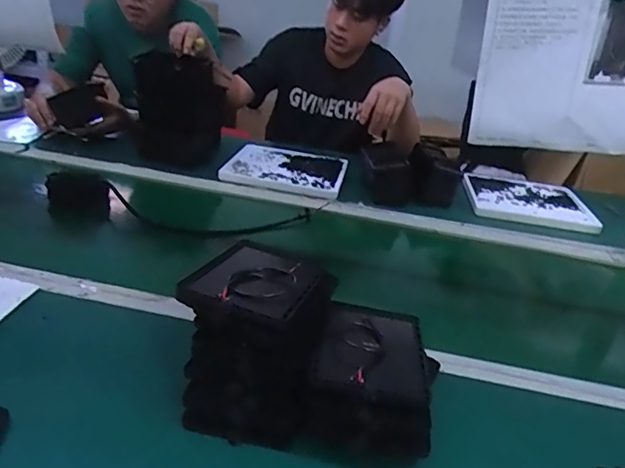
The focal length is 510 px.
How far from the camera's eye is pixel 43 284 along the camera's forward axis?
74.1cm

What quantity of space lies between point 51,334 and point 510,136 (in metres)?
0.63

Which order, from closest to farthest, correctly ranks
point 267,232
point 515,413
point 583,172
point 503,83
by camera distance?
point 503,83
point 515,413
point 267,232
point 583,172

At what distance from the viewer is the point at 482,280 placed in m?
1.83

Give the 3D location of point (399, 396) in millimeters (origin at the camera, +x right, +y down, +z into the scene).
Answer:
(83, 155, 485)

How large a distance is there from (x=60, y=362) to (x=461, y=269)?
55.47 inches

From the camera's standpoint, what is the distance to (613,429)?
0.59m

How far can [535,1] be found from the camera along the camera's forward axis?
0.51 m

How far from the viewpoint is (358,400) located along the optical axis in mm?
483

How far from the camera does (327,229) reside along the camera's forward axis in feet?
3.67

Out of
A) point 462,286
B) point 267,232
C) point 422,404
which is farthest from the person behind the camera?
point 462,286

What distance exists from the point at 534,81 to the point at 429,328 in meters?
1.34

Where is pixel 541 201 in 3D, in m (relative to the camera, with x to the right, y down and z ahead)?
(0.577, -0.081, 1.279)

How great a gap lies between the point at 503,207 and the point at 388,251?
298 mm

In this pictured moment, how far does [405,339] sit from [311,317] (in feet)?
0.38

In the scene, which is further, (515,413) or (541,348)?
(541,348)

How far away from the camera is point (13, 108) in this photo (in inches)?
62.81

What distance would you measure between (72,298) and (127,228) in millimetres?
357

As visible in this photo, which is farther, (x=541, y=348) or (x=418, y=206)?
(x=541, y=348)

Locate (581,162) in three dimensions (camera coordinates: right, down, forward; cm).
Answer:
(78.7, -20.8, 148.1)

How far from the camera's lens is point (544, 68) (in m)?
0.54

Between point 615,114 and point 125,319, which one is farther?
point 125,319

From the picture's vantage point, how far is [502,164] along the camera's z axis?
1.83m
